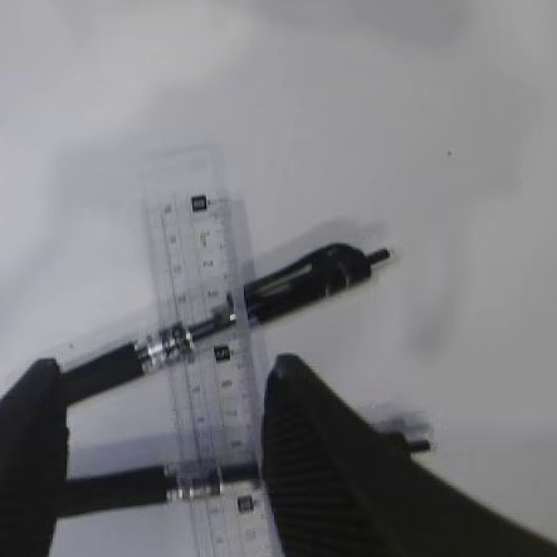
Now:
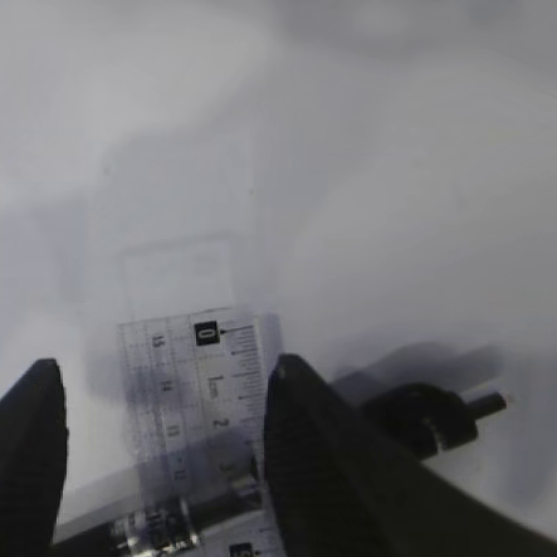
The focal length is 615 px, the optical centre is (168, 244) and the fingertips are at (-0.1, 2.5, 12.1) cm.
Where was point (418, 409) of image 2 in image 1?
[335, 258]
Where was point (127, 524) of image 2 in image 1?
[146, 339]
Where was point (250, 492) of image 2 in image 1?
[228, 317]
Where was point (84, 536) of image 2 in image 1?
[115, 352]
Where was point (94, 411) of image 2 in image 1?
[124, 269]
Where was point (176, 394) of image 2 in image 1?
[180, 249]
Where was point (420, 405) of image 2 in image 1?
[337, 257]
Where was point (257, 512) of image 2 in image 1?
[232, 327]
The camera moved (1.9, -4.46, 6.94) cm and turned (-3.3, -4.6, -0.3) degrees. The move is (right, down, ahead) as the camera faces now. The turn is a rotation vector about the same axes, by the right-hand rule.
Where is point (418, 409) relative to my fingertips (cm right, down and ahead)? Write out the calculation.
Same point in image 1: (335, 258)
Lens distortion: small
With the camera's turn undone = (335, 258) rotated by (3.3, 4.6, 0.3) degrees = (389, 223)
Shift in y = 223 - 409 = -186 px
Pixels from centre = 223 - 244 = -21 px
Depth = (focal length × move down - pixels from centre × move ahead) / shift = (615 × (-4.46) - (-21) × 6.94) / (-186) = (-2742.9 - (-145.74)) / (-186) = -2597.16 / (-186) = 14.0 cm
Right of the camera = (x - centre x) × depth / focal length = (418 - 168) × 14.0 / 615 = 5.7 cm
Down from the camera = (y - centre y) × depth / focal length = (409 - 244) × 14.0 / 615 = 3.8 cm
From the fingertips = (right, down, depth) - fingertips = (5.7, 3.8, 14.0) - (-0.1, 2.5, 12.1) = (5.8, 1.3, 1.9) cm
If I closed now, would that point be between the fingertips? no
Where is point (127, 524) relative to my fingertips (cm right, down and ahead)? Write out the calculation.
Same point in image 1: (146, 339)
Lens distortion: small
With the camera's turn undone = (146, 339) rotated by (3.3, 4.6, 0.3) degrees = (195, 303)
Shift in y = 303 - 524 = -221 px
Pixels from centre = 303 - 244 = 59 px
Depth = (focal length × move down - pixels from centre × move ahead) / shift = (615 × (-4.46) - 59 × 6.94) / (-221) = (-2742.9 - 409.46) / (-221) = -3152.36 / (-221) = 14.3 cm
Right of the camera = (x - centre x) × depth / focal length = (127 - 168) × 14.3 / 615 = -1.0 cm
Down from the camera = (y - centre y) × depth / focal length = (524 - 244) × 14.3 / 615 = 6.5 cm
From the fingertips = (right, down, depth) - fingertips = (-1.0, 6.5, 14.3) - (-0.1, 2.5, 12.1) = (-0.9, 4.0, 2.2) cm
If I closed now, would that point be between the fingertips? no
